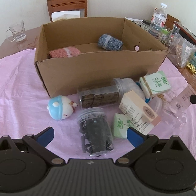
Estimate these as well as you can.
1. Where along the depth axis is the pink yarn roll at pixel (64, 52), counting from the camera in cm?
~28.0 cm.
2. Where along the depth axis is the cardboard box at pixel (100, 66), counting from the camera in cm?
~19.4 cm.
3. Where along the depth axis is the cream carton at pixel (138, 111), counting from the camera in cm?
~17.3 cm.
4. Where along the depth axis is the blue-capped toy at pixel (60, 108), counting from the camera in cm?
~18.3 cm.
